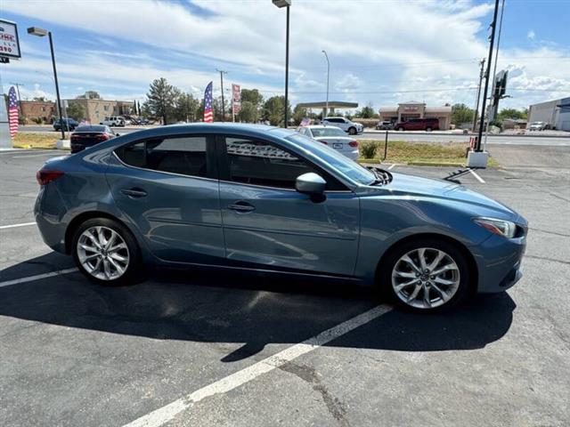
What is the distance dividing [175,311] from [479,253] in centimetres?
262

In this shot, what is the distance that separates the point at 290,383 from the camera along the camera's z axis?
2.44 m

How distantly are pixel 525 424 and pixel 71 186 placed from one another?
409 centimetres

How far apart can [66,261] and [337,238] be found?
3.35 metres

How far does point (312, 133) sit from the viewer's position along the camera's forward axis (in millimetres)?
13594

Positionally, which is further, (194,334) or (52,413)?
(194,334)

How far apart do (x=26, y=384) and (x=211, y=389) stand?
1.19 meters

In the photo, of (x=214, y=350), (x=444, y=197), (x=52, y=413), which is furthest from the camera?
(x=444, y=197)

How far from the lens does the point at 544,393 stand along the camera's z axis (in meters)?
2.35

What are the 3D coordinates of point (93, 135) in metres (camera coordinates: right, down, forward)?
(-8.58, -3.49, 16.89)

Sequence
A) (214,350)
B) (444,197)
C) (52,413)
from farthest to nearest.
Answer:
(444,197) → (214,350) → (52,413)

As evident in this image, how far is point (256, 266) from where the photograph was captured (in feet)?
11.3

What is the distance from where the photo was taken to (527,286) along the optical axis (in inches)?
153

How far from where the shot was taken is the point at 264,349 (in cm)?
280

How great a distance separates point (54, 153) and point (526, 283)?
2128 centimetres

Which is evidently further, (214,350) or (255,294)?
(255,294)

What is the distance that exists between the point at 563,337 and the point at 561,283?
48.9 inches

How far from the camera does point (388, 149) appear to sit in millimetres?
22000

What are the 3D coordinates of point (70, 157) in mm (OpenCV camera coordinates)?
(-2215, -585, 3904)

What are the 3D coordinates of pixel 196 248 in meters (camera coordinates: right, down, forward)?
(-0.83, 0.33, 3.55)

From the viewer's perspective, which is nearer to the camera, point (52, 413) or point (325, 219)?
point (52, 413)

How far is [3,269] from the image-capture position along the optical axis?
4.23 meters

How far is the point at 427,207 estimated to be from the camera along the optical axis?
309cm
